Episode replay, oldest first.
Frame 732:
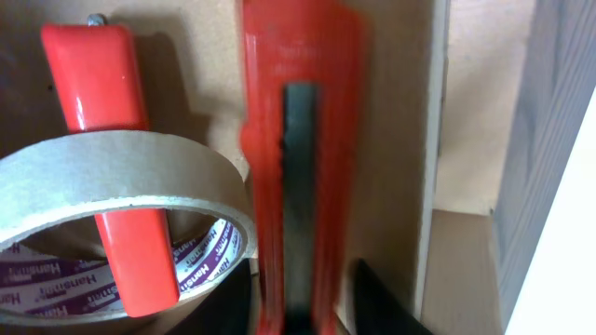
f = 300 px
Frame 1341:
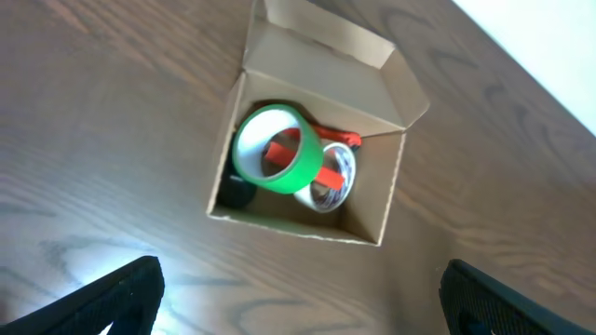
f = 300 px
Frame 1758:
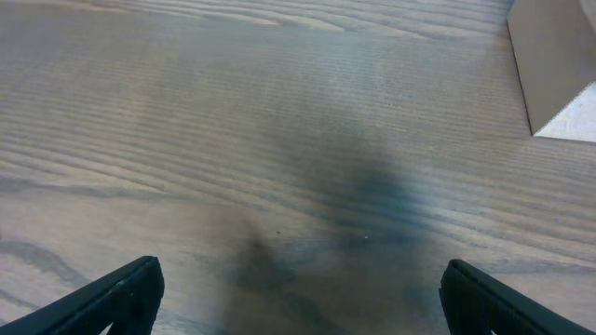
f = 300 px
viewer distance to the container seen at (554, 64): 21 cm
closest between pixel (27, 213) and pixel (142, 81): pixel (27, 213)
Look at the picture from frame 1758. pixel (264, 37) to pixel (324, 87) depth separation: 5 cm
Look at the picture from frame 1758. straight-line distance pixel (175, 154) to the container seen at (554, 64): 29 cm
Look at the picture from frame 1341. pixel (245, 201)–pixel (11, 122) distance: 25 cm
